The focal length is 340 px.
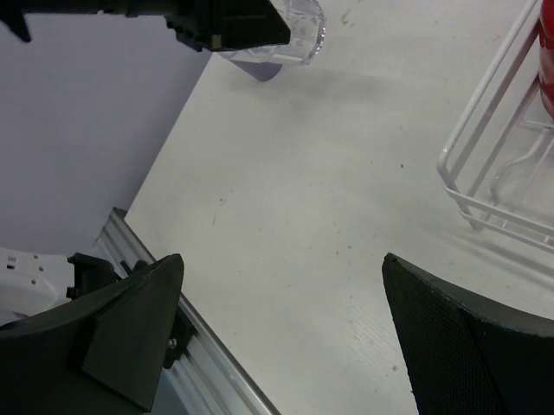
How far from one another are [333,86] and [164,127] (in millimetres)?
418

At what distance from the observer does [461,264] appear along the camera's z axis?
0.959 ft

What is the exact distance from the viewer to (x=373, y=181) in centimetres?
36.9

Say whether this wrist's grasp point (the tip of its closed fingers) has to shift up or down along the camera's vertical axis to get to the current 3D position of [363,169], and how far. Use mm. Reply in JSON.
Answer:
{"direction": "up", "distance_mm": 66}

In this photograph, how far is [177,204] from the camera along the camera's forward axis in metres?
0.591

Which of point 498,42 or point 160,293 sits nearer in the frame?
point 160,293

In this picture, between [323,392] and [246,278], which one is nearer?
[323,392]

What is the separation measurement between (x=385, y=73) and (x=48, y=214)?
2.104ft

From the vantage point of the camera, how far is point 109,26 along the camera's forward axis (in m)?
0.586

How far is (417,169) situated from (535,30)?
6.06 inches

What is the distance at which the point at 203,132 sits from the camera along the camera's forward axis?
0.609m

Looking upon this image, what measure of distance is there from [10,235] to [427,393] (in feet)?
2.454

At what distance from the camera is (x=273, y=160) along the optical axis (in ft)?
1.559

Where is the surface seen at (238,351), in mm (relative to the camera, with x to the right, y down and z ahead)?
(-55, 168, 412)

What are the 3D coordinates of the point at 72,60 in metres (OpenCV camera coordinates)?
(-0.360, -0.260, 0.572)

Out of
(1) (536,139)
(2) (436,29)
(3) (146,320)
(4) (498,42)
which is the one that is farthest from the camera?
(2) (436,29)

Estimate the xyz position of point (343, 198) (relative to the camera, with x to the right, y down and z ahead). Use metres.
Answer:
(0.067, -0.017, 0.387)

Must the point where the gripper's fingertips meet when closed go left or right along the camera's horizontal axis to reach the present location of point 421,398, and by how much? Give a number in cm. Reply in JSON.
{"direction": "right", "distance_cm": 4.5}

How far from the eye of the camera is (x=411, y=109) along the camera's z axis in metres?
0.367

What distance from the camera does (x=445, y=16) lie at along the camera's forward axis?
0.376m

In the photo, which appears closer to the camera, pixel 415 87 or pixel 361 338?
pixel 361 338

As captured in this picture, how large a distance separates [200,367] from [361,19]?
19.99 inches

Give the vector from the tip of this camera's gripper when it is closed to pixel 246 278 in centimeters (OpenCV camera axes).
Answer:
(-4.7, 6.7, 29.1)

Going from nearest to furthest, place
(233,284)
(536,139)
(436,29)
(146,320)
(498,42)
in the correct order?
(146,320) < (536,139) < (498,42) < (436,29) < (233,284)

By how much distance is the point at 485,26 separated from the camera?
344mm

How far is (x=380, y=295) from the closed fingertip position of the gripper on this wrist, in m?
0.211

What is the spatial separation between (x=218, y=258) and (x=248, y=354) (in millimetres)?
140
